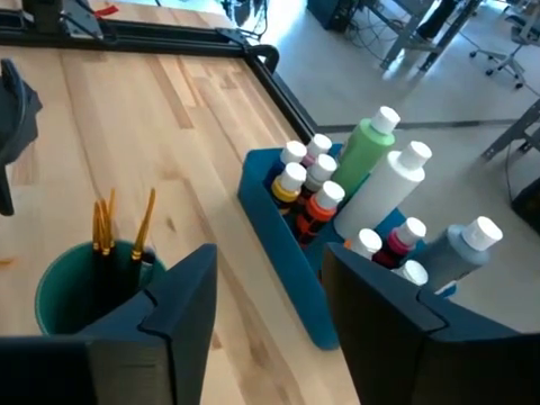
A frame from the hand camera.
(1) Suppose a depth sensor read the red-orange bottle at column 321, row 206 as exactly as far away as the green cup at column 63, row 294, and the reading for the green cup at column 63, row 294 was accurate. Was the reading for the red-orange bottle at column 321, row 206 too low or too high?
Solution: too low
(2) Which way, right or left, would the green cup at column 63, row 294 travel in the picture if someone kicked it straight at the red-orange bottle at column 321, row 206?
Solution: right
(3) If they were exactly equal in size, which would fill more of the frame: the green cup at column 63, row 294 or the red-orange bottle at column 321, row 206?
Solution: the green cup
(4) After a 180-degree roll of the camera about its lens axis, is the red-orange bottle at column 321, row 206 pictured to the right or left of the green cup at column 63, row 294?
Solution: left
